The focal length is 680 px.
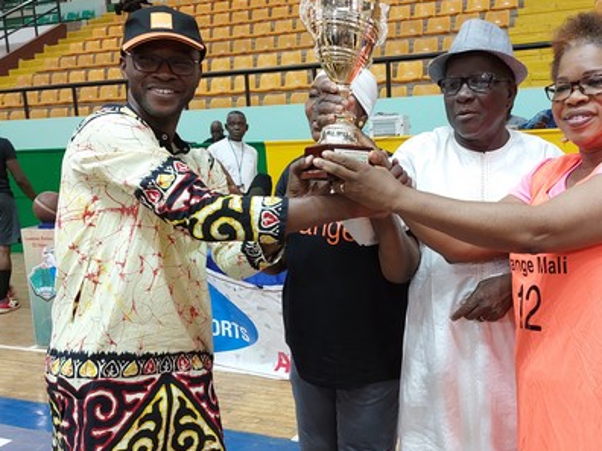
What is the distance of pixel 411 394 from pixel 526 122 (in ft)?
15.5

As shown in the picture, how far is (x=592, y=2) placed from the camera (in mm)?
8989

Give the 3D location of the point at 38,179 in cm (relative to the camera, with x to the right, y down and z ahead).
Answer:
(-371, -64, 990)

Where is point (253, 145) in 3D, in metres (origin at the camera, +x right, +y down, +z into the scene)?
(-0.52, -0.89, 7.63)

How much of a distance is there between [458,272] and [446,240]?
20 centimetres

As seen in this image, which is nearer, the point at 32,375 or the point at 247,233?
the point at 247,233

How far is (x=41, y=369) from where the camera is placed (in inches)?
200

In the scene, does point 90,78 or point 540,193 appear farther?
point 90,78

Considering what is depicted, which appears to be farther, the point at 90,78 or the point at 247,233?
the point at 90,78

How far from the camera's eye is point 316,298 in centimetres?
205

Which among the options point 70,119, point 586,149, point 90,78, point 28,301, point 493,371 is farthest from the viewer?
point 90,78

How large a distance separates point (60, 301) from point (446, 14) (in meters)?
9.00

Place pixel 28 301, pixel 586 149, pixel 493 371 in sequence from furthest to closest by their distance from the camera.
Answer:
pixel 28 301 → pixel 493 371 → pixel 586 149

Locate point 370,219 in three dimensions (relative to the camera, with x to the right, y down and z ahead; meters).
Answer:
(0.18, -0.01, 1.75)

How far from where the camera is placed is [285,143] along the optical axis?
6.70m

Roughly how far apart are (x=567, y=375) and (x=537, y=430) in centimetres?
17

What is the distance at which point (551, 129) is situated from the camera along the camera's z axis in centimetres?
518

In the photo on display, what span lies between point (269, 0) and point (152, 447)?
1156cm

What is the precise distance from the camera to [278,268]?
2.15 meters

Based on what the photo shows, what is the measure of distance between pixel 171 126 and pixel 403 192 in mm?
653

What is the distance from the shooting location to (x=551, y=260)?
53.9 inches

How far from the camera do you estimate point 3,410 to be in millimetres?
4325

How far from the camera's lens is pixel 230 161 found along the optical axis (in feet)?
22.4
